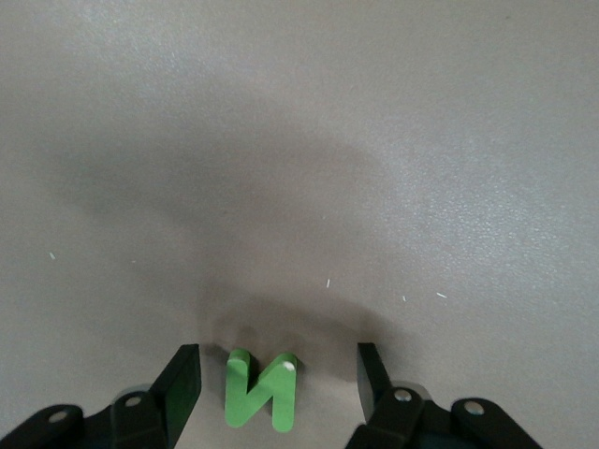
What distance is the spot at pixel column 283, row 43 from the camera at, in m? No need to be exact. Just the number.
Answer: 0.14
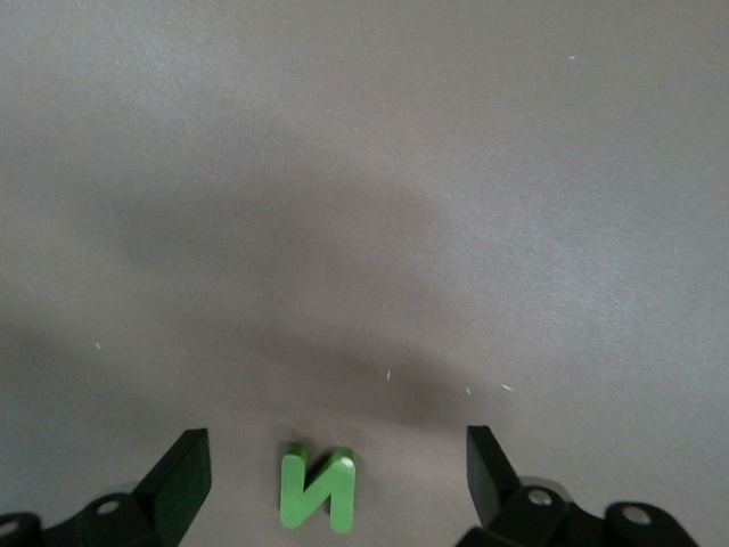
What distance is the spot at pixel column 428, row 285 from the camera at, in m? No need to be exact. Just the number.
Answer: 0.17
